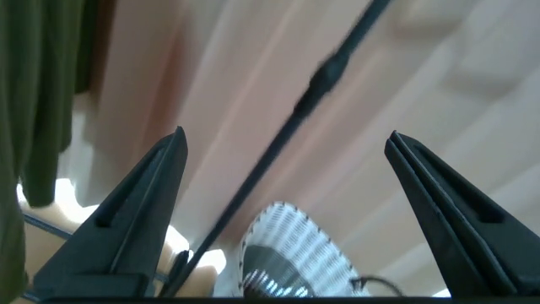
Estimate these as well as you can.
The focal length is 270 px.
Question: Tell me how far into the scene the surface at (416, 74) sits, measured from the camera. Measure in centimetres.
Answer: The surface at (416, 74) sits about 55.9 cm away.

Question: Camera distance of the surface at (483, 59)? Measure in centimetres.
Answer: Approximately 52.8 cm.

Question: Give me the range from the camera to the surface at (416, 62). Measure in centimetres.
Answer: The camera is 54.1 cm from the surface at (416, 62).

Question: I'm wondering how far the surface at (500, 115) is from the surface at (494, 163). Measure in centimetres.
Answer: It comes to 12.3 cm.

